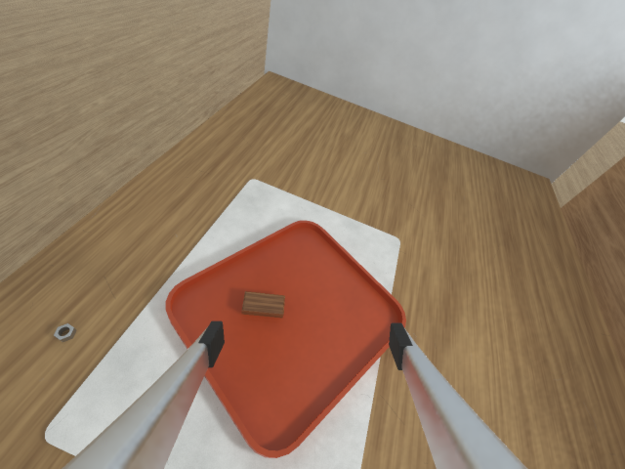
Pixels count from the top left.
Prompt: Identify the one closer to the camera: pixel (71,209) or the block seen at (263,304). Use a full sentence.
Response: In this photo, of pixel (71,209) and the block seen at (263,304), the one closer to the camera is the block seen at (263,304).

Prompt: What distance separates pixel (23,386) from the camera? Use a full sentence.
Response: Pixel (23,386) sits 0.237 m from the camera.

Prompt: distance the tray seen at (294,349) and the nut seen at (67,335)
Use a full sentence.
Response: Between the tray seen at (294,349) and the nut seen at (67,335), the distance is 0.203 m.

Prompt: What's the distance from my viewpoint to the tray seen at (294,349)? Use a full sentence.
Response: Seen from the camera, the tray seen at (294,349) lies at a depth of 0.297 m.

